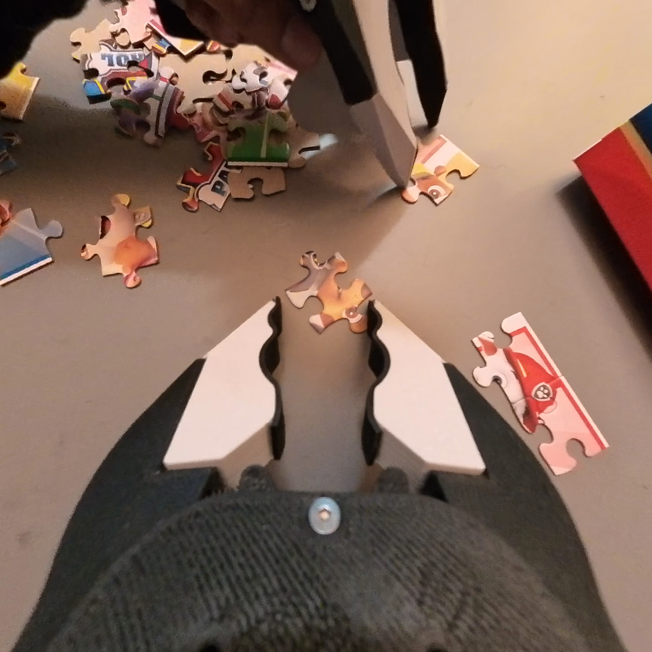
Point column 262, row 415 — depth?
7.3 centimetres.
The bench located at column 106, row 352 — depth?
15.1 centimetres.
Point column 77, row 10 — depth?
13.3 centimetres.
Point column 468, row 13 — depth?
19.4 centimetres.
Point column 621, row 38 — depth?
19.0 centimetres.
Point column 191, row 387 — depth?
8.1 centimetres.
camera-to-point column 184, row 129 minus camera-to-point column 159, row 378?
2.7 centimetres.
